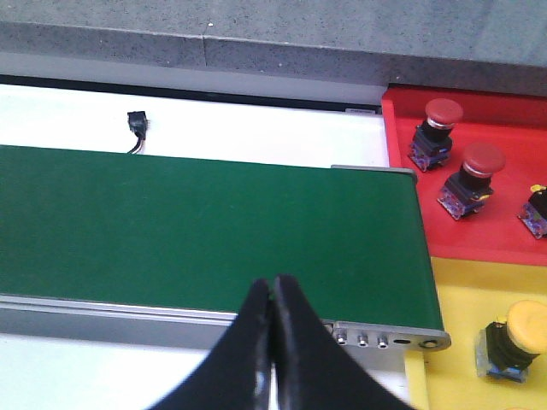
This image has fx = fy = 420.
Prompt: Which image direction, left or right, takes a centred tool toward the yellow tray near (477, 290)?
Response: Right.

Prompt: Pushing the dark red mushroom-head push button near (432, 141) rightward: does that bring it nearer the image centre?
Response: No.

